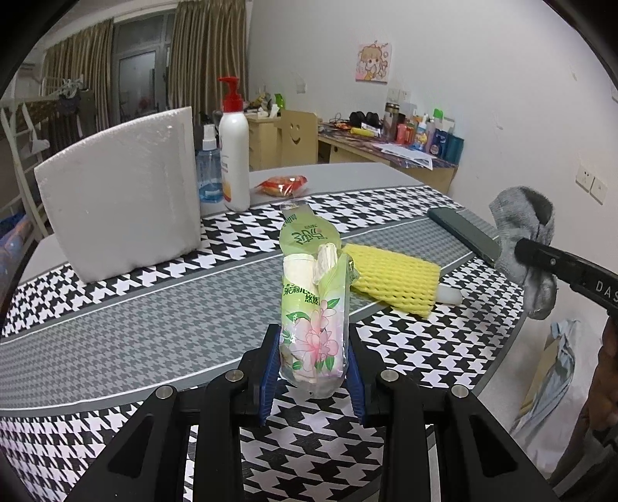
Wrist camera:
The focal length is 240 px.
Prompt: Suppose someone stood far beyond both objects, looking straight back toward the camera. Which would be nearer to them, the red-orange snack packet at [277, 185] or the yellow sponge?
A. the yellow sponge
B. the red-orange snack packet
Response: B

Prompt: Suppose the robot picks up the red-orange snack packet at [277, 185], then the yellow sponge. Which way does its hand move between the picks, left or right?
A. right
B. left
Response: A

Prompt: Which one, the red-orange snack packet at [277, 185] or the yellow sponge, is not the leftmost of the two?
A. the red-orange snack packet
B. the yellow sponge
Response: B

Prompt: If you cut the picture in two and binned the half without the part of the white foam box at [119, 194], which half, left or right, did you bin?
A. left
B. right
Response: B

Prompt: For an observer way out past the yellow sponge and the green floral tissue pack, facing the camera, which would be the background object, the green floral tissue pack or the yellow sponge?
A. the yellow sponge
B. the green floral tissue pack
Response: B

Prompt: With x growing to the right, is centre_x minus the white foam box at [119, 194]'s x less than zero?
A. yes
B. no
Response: B

